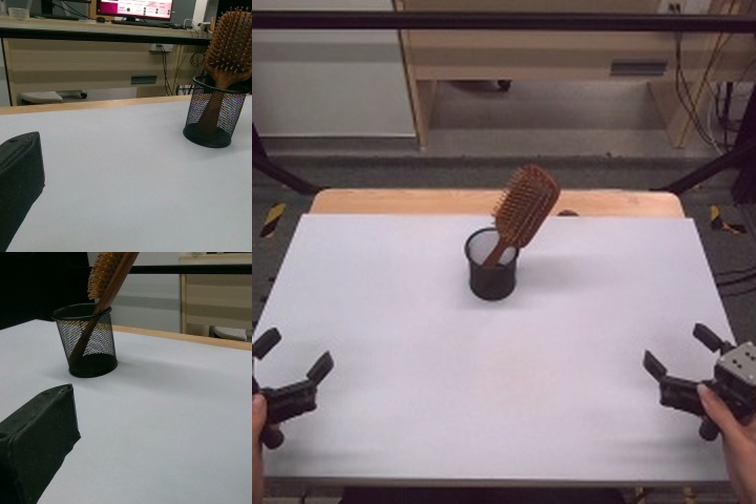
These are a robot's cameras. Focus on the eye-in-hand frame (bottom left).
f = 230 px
If I'm looking through this camera, how far away is the point at 68,291?
A) 973 mm B) 563 mm C) 2913 mm D) 1684 mm
D) 1684 mm
Which sits in front relative to the camera, the hairbrush located at 103,276 or the point at 142,323?
A) the hairbrush located at 103,276 B) the point at 142,323
A) the hairbrush located at 103,276
The point at 222,272 or the cup located at 87,347, farther from camera?
A) the cup located at 87,347 B) the point at 222,272
B) the point at 222,272
Could you tell me how far apart the point at 68,291 and the point at 142,323 really are?
A) 558 mm B) 322 mm
A) 558 mm
